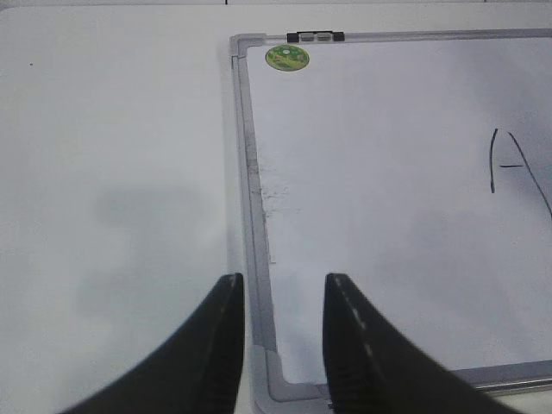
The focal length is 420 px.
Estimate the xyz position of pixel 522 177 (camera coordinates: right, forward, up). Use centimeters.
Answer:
(23.7, 41.2, 1.5)

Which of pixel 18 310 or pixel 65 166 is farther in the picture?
pixel 65 166

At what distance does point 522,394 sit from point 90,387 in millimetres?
290

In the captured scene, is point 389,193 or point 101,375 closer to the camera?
point 101,375

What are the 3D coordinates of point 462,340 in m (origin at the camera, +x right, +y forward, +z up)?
(0.135, 0.310, -0.107)

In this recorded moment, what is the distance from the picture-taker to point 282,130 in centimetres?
44.2

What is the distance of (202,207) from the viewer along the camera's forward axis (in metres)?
0.38

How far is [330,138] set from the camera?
437 millimetres

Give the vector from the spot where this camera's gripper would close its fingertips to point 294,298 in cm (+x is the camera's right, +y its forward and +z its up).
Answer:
(1.2, 20.4, -4.9)

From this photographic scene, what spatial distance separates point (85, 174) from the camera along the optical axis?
1.317 ft

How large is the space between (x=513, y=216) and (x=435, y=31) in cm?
30.1

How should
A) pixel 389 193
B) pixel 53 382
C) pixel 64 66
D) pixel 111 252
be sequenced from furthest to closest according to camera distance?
pixel 64 66 > pixel 389 193 > pixel 111 252 > pixel 53 382

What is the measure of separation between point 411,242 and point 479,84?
251 mm

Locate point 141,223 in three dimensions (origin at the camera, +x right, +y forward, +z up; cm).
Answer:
(-11.7, 36.9, -2.7)

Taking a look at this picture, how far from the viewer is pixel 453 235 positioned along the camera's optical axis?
1.205ft

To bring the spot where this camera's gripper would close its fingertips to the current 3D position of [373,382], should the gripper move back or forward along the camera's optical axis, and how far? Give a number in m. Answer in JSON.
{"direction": "back", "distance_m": 0.051}

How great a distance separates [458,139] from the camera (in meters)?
0.44

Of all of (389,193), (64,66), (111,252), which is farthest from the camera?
(64,66)

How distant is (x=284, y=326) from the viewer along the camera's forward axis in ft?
1.02

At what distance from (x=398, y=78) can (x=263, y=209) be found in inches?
9.84

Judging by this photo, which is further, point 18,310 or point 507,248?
point 507,248

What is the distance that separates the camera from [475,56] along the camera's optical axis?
535 millimetres

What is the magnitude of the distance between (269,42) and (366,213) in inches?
11.04

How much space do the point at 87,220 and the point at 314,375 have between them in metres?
0.23

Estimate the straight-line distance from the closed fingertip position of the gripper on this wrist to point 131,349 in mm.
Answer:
223

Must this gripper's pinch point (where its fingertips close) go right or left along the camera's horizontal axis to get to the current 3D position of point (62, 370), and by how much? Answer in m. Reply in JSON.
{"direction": "left", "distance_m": 0.147}

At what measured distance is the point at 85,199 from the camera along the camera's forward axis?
38.3cm
